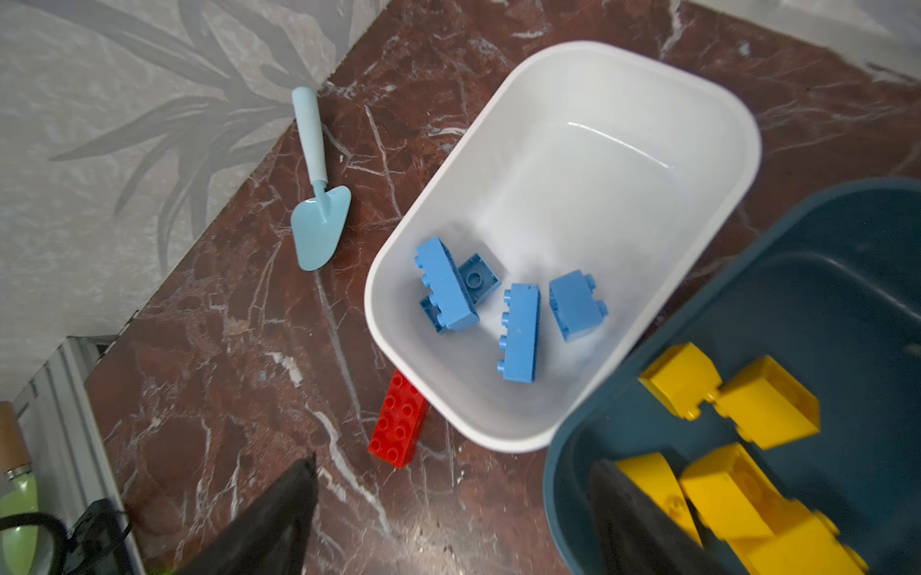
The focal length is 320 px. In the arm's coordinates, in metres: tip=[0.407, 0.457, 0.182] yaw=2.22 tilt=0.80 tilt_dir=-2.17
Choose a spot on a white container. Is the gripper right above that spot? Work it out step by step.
White container: pixel (587, 47)
Spot straight below the gripper: (500, 431)
Offset right in the image ≈ 0.073 m
Offset up in the image ≈ 0.231 m
Image right, in the arm's axes = (cos(yaw), sin(yaw)) = (cos(2.22), sin(2.22)) = (-0.605, 0.797)
Image up, in the arm's axes = (-sin(yaw), cos(yaw)) = (-0.797, -0.605)
Move = offset right × image right + offset up × image up = 0.073 × (-0.605, 0.797) + 0.231 × (-0.797, -0.605) = (-0.228, -0.082) m
Target = tip + move = (0.407, 0.457) + (-0.228, -0.082) = (0.179, 0.375) m
Length of the move = √((-0.228)² + (-0.082)²) = 0.242 m
Lined up (within 0.02 m)? 0.242 ≥ 0.02, so no
